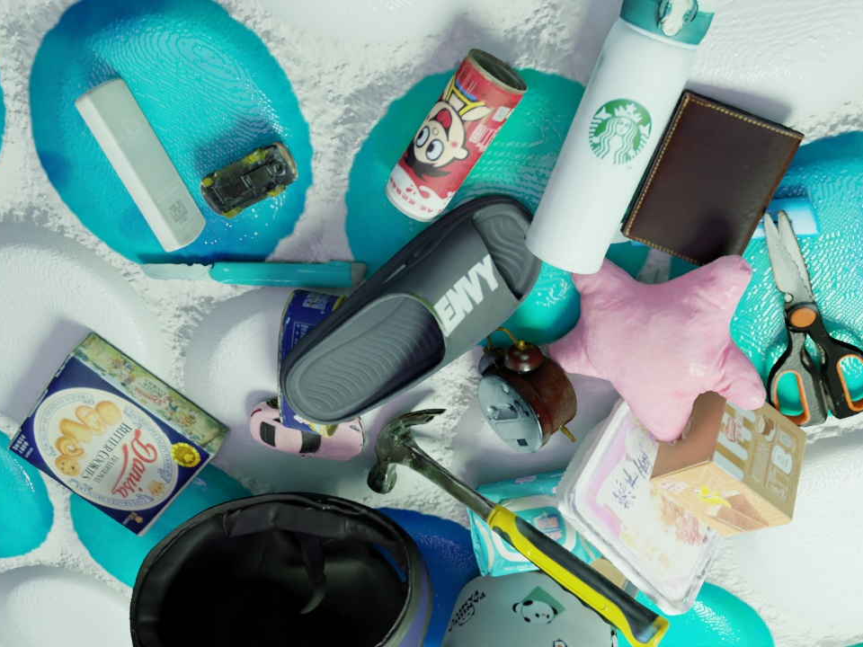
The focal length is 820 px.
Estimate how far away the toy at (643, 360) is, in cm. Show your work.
Edges: (549, 356), (747, 357)
Physical size ≈ 16.7 cm
Size in pixels = sqrt((747 - 549)^2 + (357 - 356)^2) = 198 px
Distance = focal length * physical size / size in pixels = 820 * 16.7 / 198 = 69.2 cm
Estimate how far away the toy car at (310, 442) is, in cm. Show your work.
Edges: (249, 417), (364, 446)
Physical size ≈ 12.2 cm
Size in pixels = sqrt((364 - 249)^2 + (446 - 417)^2) = 119 px
Distance = focal length * physical size / size in pixels = 820 * 12.2 / 119 = 84.1 cm
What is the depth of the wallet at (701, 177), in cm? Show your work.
Edges: (743, 110), (676, 257)
Physical size ≈ 12.6 cm
Size in pixels = sqrt((743 - 676)^2 + (257 - 110)^2) = 162 px
Distance = focal length * physical size / size in pixels = 820 * 12.6 / 162 = 63.8 cm
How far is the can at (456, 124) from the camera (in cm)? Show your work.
Edges: (503, 62), (403, 214)
Physical size ≈ 14.4 cm
Size in pixels = sqrt((503 - 403)^2 + (214 - 62)^2) = 182 px
Distance = focal length * physical size / size in pixels = 820 * 14.4 / 182 = 64.9 cm
